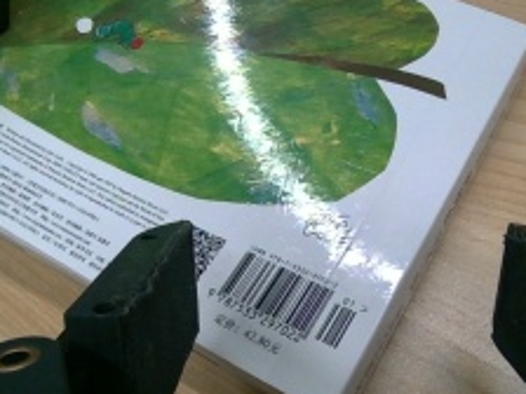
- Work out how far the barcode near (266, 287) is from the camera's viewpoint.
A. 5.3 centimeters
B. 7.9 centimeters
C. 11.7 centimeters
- C
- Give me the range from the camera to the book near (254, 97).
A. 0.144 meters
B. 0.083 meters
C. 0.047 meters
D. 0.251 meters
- A
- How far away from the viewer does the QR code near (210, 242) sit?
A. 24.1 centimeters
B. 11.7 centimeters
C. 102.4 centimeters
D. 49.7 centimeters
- B
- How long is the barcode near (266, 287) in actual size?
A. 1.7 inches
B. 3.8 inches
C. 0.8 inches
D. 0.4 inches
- C
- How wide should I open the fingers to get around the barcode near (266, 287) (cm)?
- 1.2 centimeters
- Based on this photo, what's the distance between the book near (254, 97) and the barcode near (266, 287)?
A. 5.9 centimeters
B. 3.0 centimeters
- A
